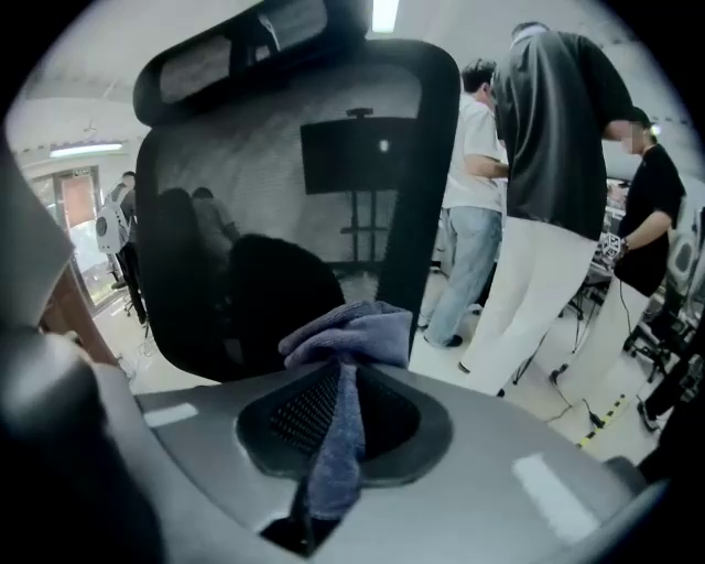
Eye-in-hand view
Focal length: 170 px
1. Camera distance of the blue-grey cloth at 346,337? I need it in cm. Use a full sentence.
Looking through the camera, the blue-grey cloth at 346,337 is about 9.8cm away.
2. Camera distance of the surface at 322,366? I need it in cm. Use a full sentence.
Looking through the camera, the surface at 322,366 is about 9.0cm away.
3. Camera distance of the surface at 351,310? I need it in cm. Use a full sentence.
Looking through the camera, the surface at 351,310 is about 10.7cm away.
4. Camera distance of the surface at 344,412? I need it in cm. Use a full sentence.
Looking through the camera, the surface at 344,412 is about 9.1cm away.
